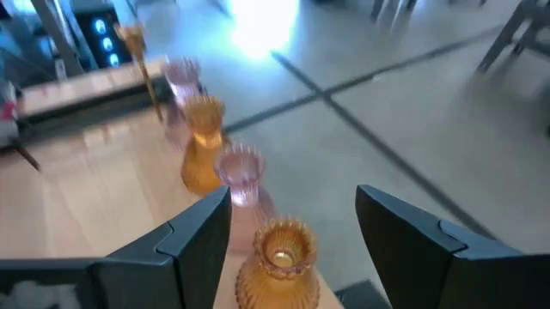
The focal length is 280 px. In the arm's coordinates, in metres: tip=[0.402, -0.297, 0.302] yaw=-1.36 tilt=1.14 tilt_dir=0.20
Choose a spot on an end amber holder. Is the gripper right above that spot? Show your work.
End amber holder: at (287, 258)
Spot straight below the gripper: (290, 268)
Offset right in the picture: about -0.001 m
Offset up in the picture: about 0.009 m
Picture right, in the arm's axes = (cos(yaw), sin(yaw)) = (cos(-1.36), sin(-1.36)) = (0.209, -0.978)
Picture up, in the arm's axes = (-sin(yaw), cos(yaw)) = (0.978, 0.209)
Move = offset right * picture right + offset up * picture up = -0.001 * (0.209, -0.978) + 0.009 * (0.978, 0.209) = (0.009, 0.003) m
Target = tip + move = (0.402, -0.297) + (0.009, 0.003) = (0.411, -0.294) m
Distance to move = sqrt(0.009^2 + 0.003^2) = 0.009 m
Lined up (within 0.02 m)? 0.009 < 0.02, so yes
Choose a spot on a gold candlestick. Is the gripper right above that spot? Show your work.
Gold candlestick: at (131, 33)
Spot straight below the gripper: (290, 268)
Offset right in the picture: about -0.175 m
Offset up in the picture: about 0.260 m
Picture right, in the arm's axes = (cos(yaw), sin(yaw)) = (cos(-1.36), sin(-1.36)) = (0.209, -0.978)
Picture up, in the arm's axes = (-sin(yaw), cos(yaw)) = (0.978, 0.209)
Move = offset right * picture right + offset up * picture up = -0.175 * (0.209, -0.978) + 0.260 * (0.978, 0.209) = (0.218, 0.225) m
Target = tip + move = (0.402, -0.297) + (0.218, 0.225) = (0.620, -0.072) m
Distance to move = sqrt(0.218^2 + 0.225^2) = 0.313 m
Lined up (within 0.02 m)? 0.313 >= 0.02, so no
